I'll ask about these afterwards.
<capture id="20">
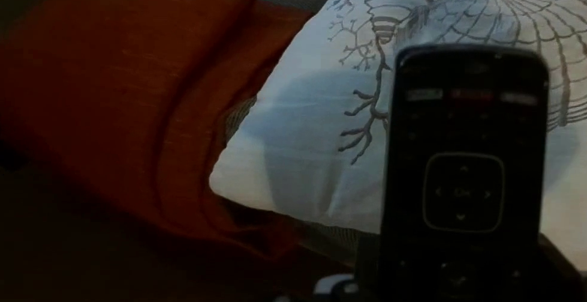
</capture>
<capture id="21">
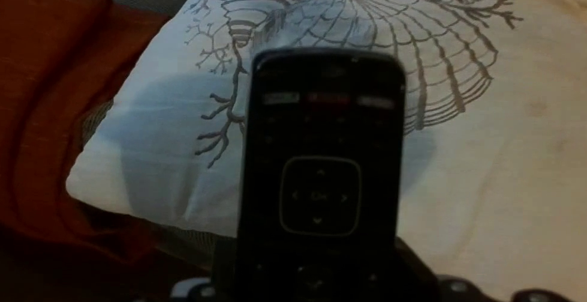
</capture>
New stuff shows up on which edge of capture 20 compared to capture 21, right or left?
left
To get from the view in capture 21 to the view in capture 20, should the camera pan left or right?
left
